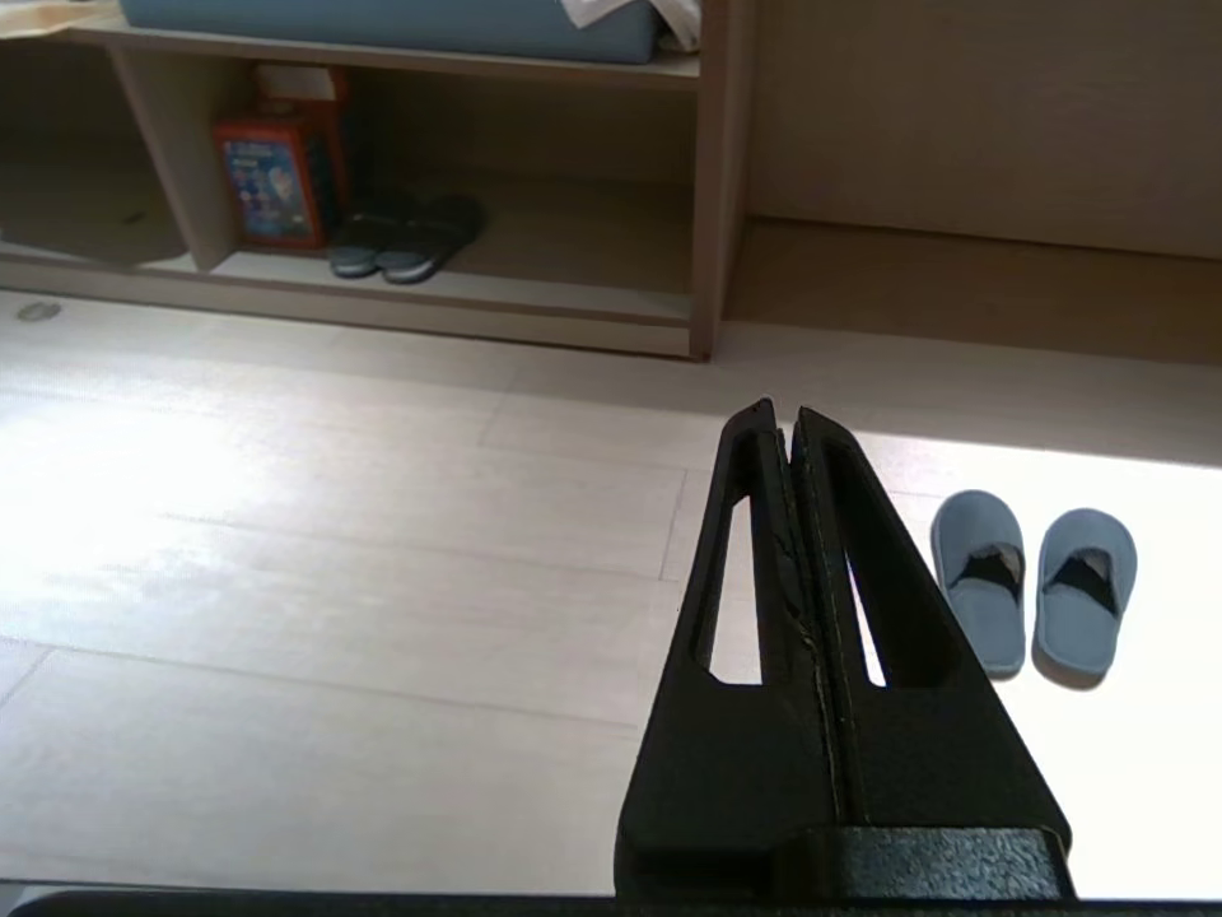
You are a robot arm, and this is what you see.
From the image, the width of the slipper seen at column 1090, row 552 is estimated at 9.8 centimetres.
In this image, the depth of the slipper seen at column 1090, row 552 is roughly 95.1 centimetres.
